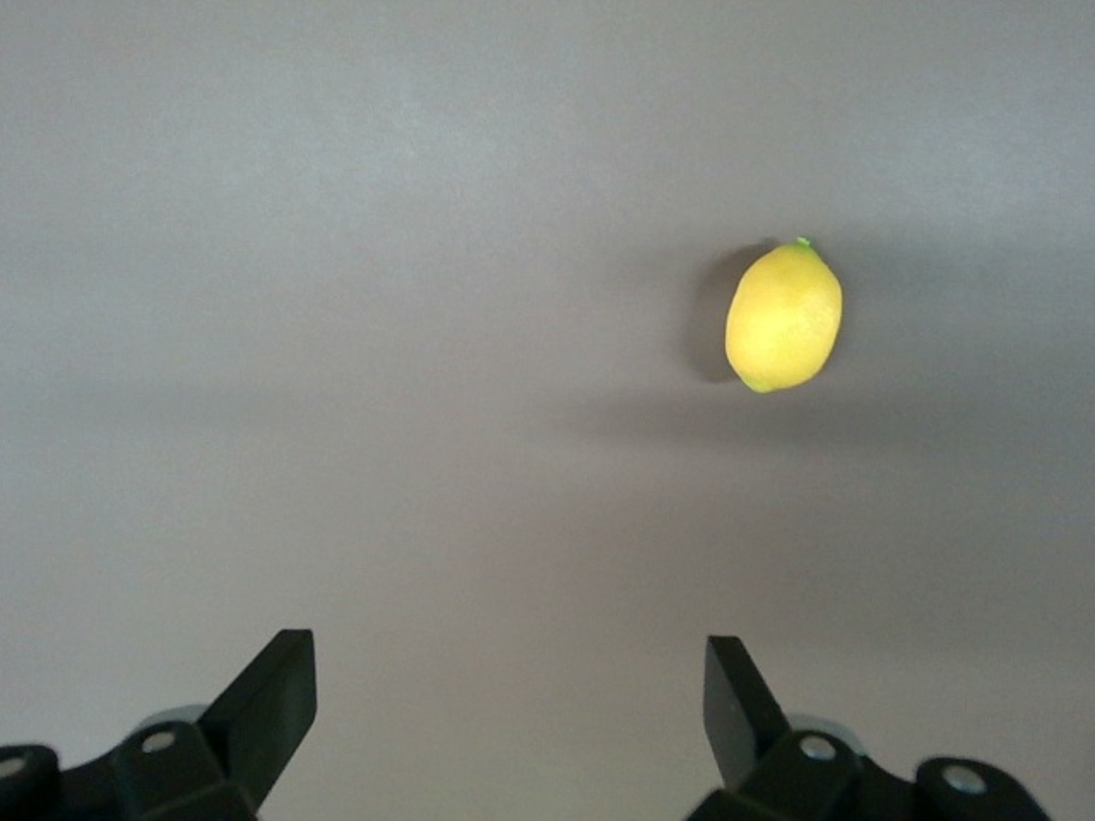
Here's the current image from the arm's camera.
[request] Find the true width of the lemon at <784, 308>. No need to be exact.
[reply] about 3 in
